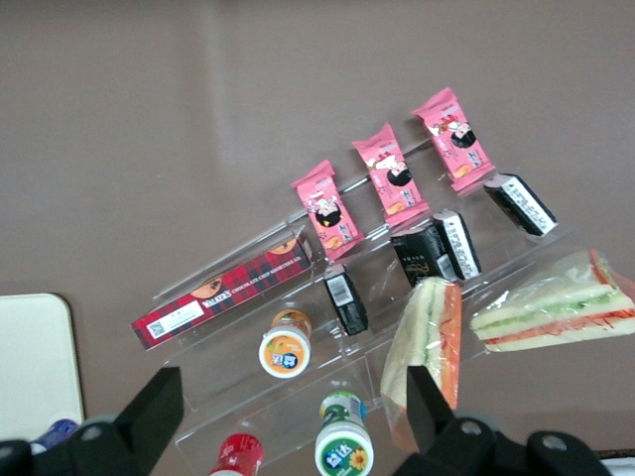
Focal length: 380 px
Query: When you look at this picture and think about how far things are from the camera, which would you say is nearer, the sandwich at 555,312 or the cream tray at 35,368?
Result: sandwich
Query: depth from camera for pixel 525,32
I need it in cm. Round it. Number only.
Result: 53
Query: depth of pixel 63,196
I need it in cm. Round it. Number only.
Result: 58
